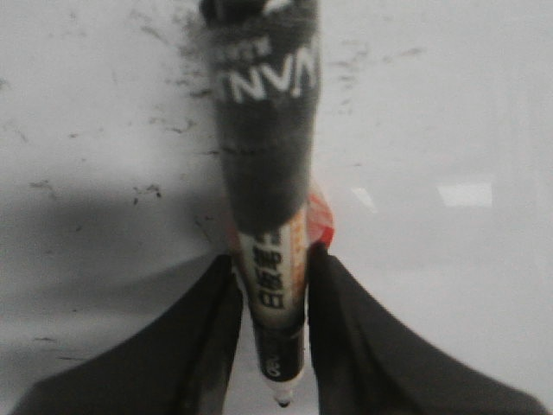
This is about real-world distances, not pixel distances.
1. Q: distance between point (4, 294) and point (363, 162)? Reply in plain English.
Looks like 126 millimetres.
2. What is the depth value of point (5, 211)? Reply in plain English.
124 millimetres or so.
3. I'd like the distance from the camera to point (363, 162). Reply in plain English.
About 120 millimetres from the camera.
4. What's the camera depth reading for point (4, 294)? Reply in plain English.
That's 143 millimetres.
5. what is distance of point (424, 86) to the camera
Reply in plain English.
Estimated at 107 millimetres.
